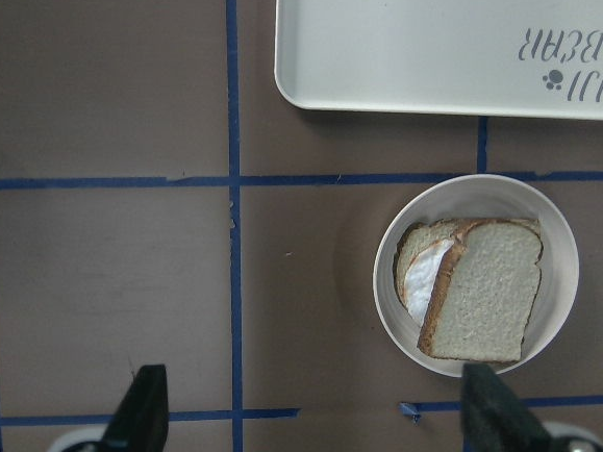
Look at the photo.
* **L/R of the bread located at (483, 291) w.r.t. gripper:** right
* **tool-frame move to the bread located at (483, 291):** 7.2 inches to the right, 2.2 inches down, 11.4 inches forward
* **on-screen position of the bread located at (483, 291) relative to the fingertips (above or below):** above
